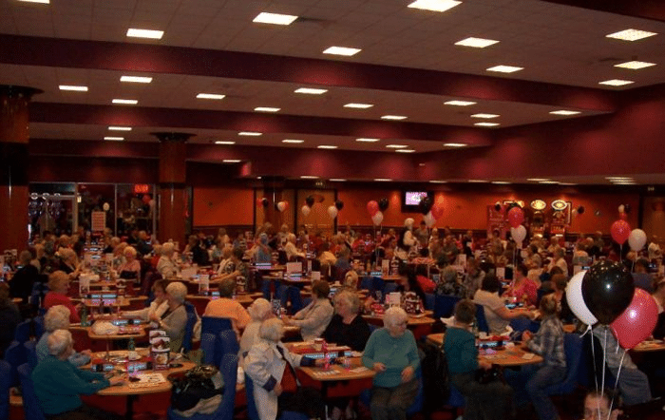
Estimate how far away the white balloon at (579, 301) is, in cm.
516.4
